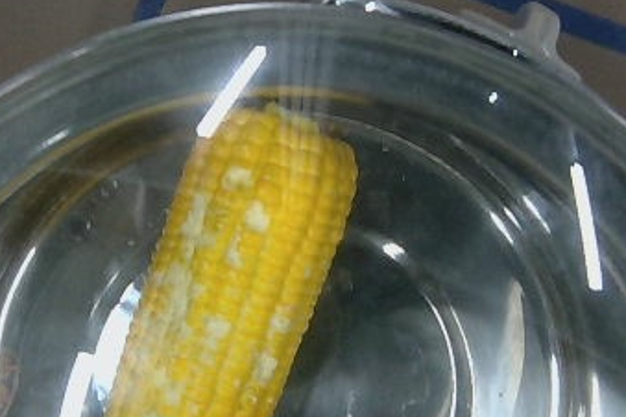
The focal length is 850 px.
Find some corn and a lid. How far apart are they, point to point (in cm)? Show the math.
Corn: at (264, 196), depth ≈ 22.8 cm
Lid: at (534, 301), depth ≈ 26.3 cm
Offset across the image ≈ 9.0 cm
Depth offset = 26.3 - 22.8 = 3.5 cm
Total distance = sqrt(offset across the image^2 + depth offset^2) = sqrt(9.0^2 + 3.5^2) = 9.7 cm
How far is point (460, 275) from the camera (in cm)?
28.0
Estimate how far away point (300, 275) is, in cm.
23.6
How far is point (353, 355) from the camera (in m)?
0.299
